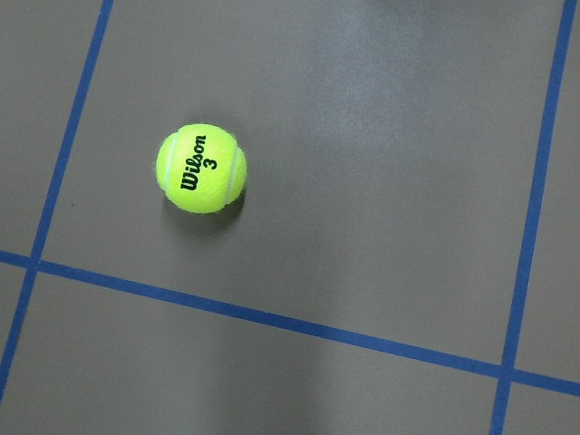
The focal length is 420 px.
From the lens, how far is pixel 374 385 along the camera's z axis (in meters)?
0.33

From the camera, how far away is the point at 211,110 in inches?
14.51

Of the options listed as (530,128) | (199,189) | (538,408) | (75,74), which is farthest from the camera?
(75,74)

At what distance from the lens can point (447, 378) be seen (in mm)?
331

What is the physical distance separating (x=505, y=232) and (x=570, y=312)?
0.259ft

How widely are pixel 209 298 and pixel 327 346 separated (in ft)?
0.34

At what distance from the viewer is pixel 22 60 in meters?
0.39

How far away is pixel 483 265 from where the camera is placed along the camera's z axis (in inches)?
13.30

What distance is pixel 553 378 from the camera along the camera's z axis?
1.067 ft

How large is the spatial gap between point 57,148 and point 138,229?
10.7 centimetres

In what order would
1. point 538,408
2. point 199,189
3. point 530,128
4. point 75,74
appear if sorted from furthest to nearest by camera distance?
point 75,74 > point 530,128 > point 538,408 > point 199,189

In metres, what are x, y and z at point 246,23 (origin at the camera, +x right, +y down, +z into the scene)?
(-0.040, -0.173, 0.375)

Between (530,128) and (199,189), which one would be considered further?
(530,128)

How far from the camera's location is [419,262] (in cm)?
34.2

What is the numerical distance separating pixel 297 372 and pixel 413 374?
9.3 centimetres

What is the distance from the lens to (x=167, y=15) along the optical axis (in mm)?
381

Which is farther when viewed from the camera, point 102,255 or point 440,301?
point 102,255

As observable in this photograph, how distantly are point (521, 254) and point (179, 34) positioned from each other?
0.35 metres

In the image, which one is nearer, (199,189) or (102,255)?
(199,189)

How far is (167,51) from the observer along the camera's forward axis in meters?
0.38

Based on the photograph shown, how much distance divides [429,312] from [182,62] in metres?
0.30

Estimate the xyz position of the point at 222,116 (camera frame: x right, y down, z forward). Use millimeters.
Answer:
(-59, -87, 367)

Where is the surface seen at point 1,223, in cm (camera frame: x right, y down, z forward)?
(-25.7, 0.7, 37.1)
